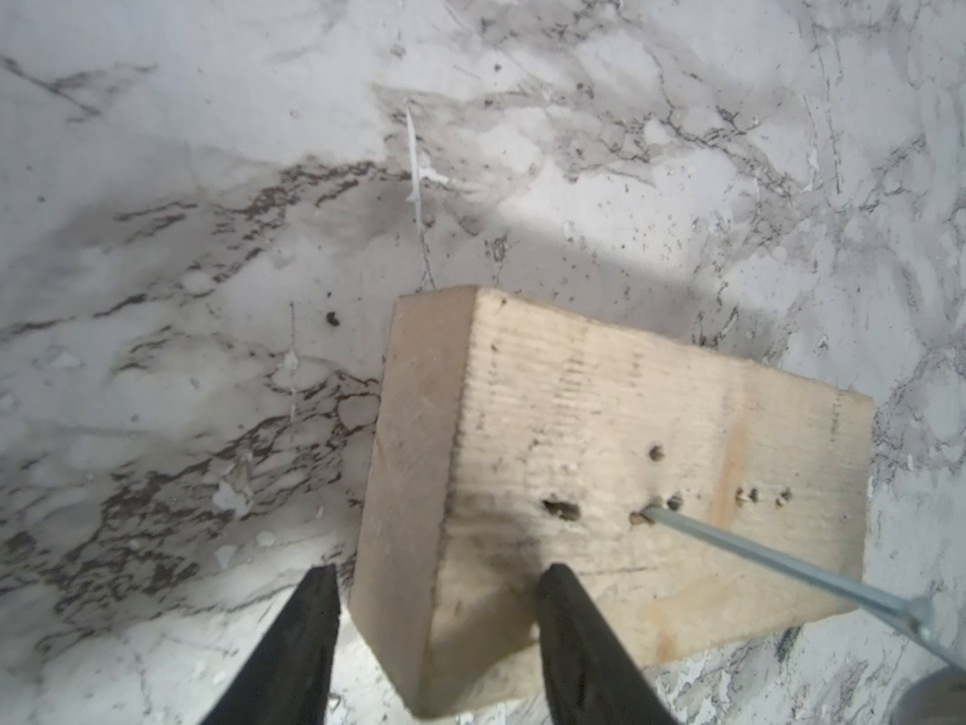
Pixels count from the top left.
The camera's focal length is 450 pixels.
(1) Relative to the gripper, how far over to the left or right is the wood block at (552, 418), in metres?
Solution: 0.028 right
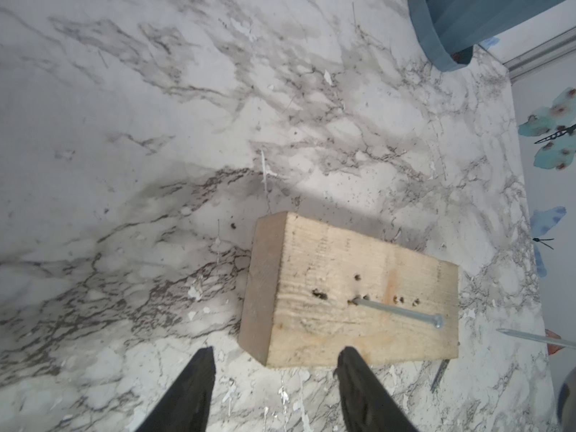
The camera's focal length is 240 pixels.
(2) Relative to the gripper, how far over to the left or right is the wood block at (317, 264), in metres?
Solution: 0.027 right
